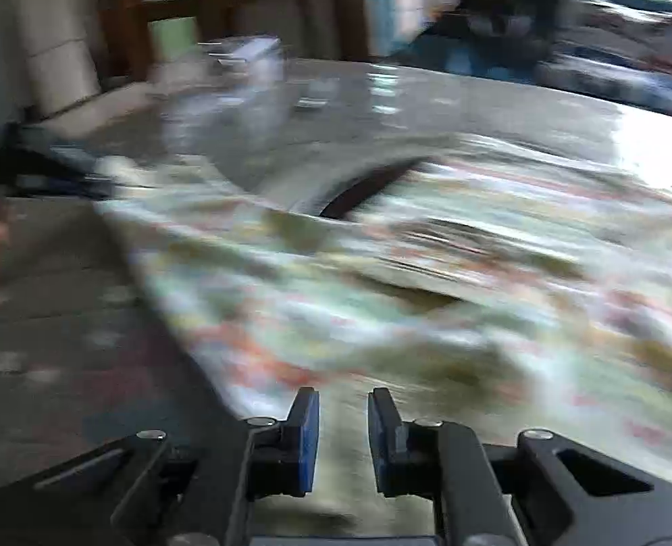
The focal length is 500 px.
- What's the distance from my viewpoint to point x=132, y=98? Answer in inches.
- 143.7 inches from the camera.
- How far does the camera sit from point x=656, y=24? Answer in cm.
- Around 134.4 centimetres.
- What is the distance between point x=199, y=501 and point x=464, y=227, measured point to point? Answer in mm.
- I get 275 millimetres.
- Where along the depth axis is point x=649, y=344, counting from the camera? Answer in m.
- The depth is 0.210 metres.
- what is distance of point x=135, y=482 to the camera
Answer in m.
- The camera is 0.073 metres from point x=135, y=482.
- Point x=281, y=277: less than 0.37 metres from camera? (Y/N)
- Y
